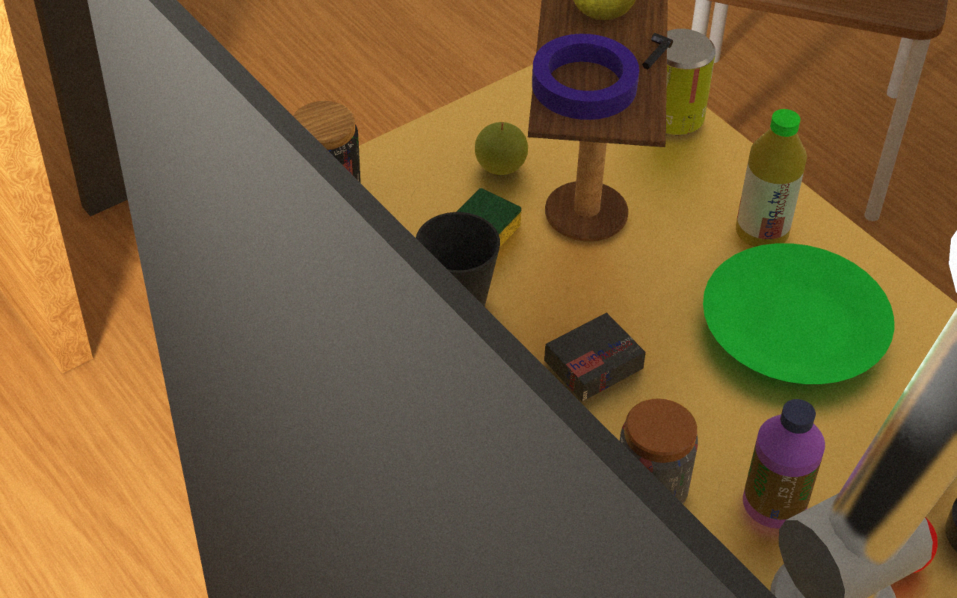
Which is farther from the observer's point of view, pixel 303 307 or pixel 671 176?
pixel 671 176

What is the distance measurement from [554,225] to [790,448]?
45.3cm

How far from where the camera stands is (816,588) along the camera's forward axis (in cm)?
133.4

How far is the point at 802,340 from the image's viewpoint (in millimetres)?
1666

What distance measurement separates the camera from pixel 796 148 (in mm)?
1675

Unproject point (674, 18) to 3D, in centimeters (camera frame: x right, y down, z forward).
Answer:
(42.6, -61.1, 340.7)

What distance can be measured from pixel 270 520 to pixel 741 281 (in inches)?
23.79

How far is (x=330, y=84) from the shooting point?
3.23 m

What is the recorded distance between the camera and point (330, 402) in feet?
4.74

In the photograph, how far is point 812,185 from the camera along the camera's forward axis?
10.016 ft

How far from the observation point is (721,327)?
1660 millimetres

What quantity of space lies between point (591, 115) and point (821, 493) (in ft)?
1.43

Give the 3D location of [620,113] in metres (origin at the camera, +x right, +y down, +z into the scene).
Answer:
(0.143, -0.187, 1.573)

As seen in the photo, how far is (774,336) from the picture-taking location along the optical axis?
1.67m

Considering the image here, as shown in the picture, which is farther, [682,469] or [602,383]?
[602,383]

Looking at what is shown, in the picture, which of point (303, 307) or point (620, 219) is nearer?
point (303, 307)

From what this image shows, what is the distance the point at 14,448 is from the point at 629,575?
174.0 cm
